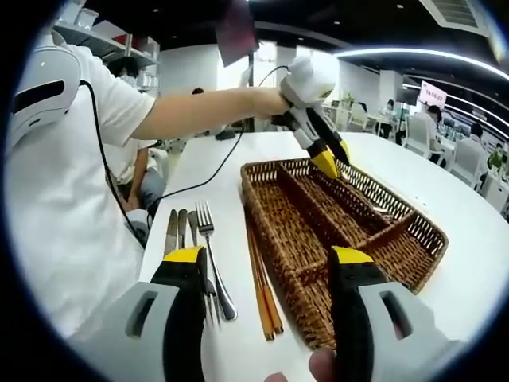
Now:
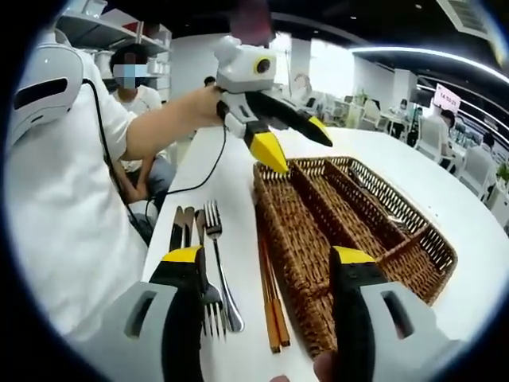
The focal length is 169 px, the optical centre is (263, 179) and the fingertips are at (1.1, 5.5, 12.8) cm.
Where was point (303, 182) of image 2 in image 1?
[289, 182]
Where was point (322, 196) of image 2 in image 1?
[307, 193]
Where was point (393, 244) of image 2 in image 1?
[377, 230]
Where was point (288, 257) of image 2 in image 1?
[276, 249]
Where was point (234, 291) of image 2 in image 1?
[226, 281]
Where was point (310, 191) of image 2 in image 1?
[296, 189]
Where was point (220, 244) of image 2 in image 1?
[211, 240]
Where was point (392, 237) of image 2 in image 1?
[377, 225]
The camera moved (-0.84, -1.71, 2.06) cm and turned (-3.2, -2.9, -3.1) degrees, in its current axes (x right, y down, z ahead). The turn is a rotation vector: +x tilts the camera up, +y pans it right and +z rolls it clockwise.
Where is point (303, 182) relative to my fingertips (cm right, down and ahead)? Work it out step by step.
Same point in image 1: (289, 182)
Lens distortion: small
Without the rotation = (289, 182) rotated by (3.2, 2.9, 3.1) degrees = (298, 174)
Shift in y = 174 − 182 = -8 px, too small to triangulate
Depth ≈ 30.0 cm
Right of the camera ≈ 7.3 cm
Down from the camera ≈ 0.7 cm
From the fingertips = (right, down, depth) − fingertips = (7.3, 0.7, 30.0) − (1.1, 5.5, 12.8) = (6.2, -4.8, 17.2) cm
Would the fingertips close on that exact spot? no
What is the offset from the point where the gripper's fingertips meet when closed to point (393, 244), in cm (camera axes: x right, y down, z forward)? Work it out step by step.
Same point in image 1: (377, 230)
Lens distortion: too large to triangulate
Depth ≈ 17.7 cm
Right of the camera ≈ 19.0 cm
Down from the camera ≈ 9.6 cm
From the fingertips = (right, down, depth) − fingertips = (19.0, 9.6, 17.7) − (1.1, 5.5, 12.8) = (17.9, 4.1, 4.9) cm
Would the fingertips close on that exact spot? no
